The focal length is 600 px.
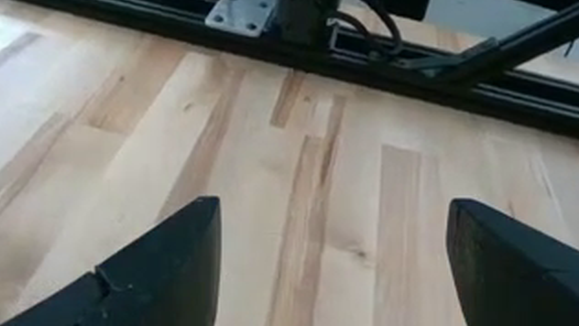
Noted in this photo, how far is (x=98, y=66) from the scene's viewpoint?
46.9cm

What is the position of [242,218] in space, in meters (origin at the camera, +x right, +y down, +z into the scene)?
(-0.029, 0.034, 0.369)

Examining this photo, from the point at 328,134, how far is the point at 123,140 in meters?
0.15

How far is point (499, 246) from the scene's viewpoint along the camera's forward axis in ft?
0.28

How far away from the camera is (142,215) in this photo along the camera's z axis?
1.164 feet

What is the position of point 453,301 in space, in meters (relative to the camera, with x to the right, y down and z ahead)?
(0.095, 0.079, 0.350)

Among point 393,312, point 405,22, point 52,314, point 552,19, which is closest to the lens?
point 52,314

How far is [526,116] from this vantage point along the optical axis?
0.51 meters

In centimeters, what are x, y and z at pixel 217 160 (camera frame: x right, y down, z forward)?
(-5.0, -0.2, 40.7)

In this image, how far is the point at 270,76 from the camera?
0.51m

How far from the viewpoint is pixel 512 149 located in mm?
483

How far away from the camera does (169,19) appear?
0.52 m

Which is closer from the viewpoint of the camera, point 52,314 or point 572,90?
point 52,314

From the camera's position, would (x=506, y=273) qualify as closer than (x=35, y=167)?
Yes

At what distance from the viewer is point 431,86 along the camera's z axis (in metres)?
0.51

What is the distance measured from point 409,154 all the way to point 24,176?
27.0cm

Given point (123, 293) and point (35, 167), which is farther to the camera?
point (35, 167)

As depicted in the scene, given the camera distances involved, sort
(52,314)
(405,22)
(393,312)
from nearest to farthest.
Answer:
(52,314), (393,312), (405,22)

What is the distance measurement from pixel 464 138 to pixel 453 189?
7.1 cm

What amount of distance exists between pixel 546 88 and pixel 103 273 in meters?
0.54

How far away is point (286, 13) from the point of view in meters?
0.51

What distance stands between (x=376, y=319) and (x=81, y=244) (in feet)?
0.55

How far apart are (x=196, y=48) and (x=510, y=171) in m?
0.28
